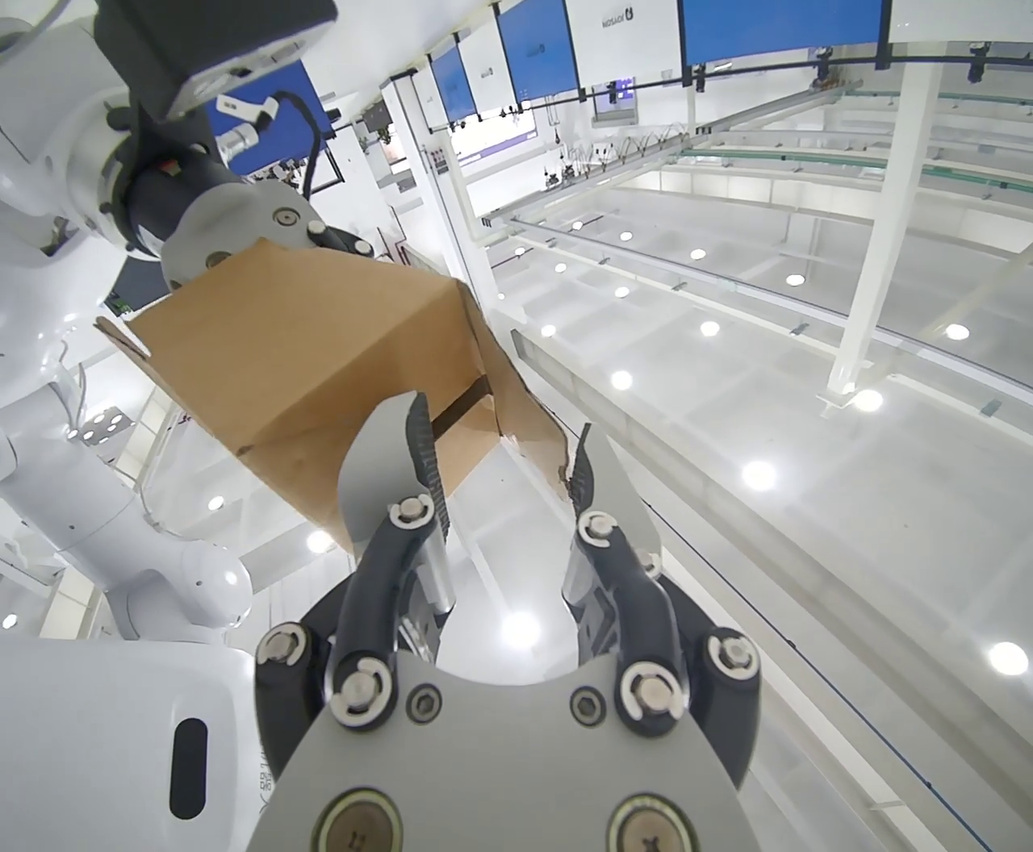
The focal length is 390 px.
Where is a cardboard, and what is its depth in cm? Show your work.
Position in the image: (281, 347)
Edges: (263, 481), (451, 279)
Span in pixels = √((451 - 263)² + (481 - 279)²) = 276 px
Real span ≈ 7.9 cm
Depth = focal length × real span / span in pixels = 390 × 7.9 / 276 = 11.2 cm
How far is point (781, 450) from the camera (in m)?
3.799
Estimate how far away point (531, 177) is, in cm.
690.0
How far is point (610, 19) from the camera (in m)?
2.823
